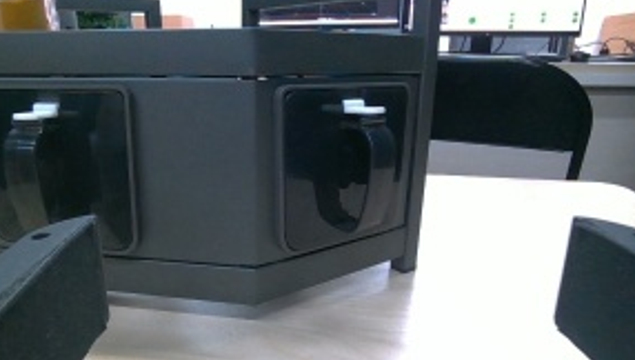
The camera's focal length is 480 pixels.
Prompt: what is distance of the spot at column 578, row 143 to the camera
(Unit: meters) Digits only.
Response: 0.875

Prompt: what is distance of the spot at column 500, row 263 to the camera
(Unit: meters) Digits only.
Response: 0.295

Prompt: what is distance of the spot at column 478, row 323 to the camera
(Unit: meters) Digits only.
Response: 0.227

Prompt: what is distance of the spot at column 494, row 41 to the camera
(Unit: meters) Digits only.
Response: 1.854

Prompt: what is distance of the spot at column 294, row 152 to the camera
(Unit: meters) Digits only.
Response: 0.202

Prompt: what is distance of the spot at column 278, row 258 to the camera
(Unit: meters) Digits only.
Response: 0.211

